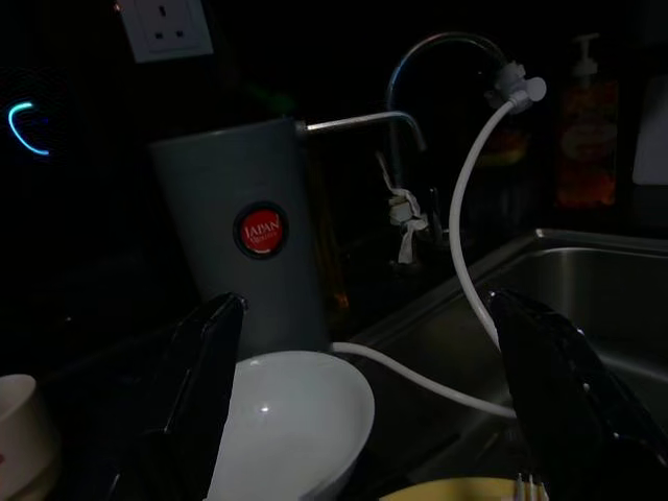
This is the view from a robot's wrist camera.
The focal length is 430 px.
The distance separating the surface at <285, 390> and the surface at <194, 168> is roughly 19.7 centimetres.
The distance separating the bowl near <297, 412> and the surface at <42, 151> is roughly 33.5 centimetres.
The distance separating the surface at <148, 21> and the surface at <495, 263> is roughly 54.7 centimetres.
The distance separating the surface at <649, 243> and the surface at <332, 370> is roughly 54.6 centimetres.
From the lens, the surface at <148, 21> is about 41.4 centimetres away.
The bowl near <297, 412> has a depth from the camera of 34.5 centimetres.
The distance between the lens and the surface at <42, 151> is 39.3 centimetres.
